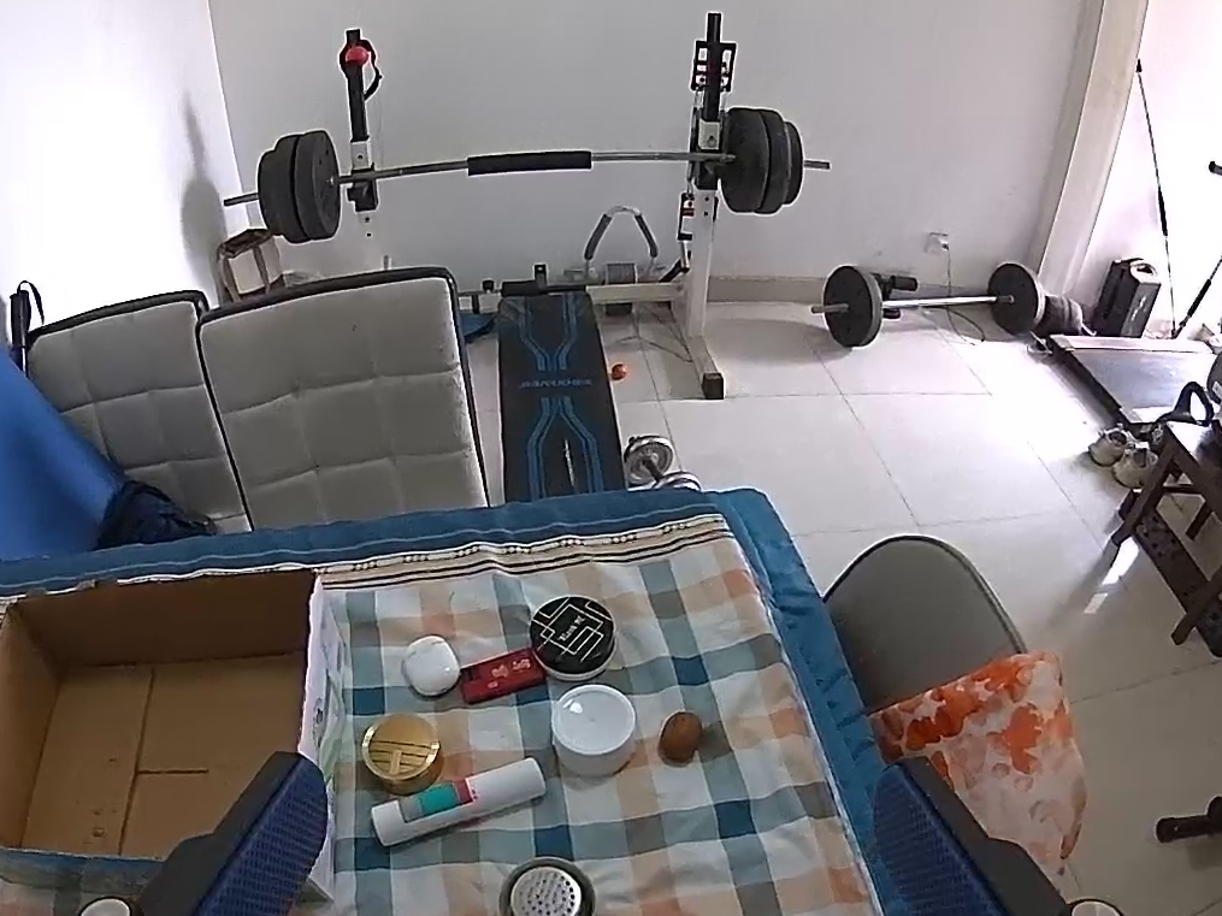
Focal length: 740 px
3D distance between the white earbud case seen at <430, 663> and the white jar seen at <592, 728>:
15.8 cm.
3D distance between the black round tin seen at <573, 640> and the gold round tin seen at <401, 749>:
17.3 cm.
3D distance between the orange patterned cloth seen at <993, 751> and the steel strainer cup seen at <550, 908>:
34.7 cm.
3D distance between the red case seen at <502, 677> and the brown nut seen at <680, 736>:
15.9 cm.
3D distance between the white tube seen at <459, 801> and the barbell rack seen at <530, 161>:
176.6 cm.
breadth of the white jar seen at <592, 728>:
6.7 cm.
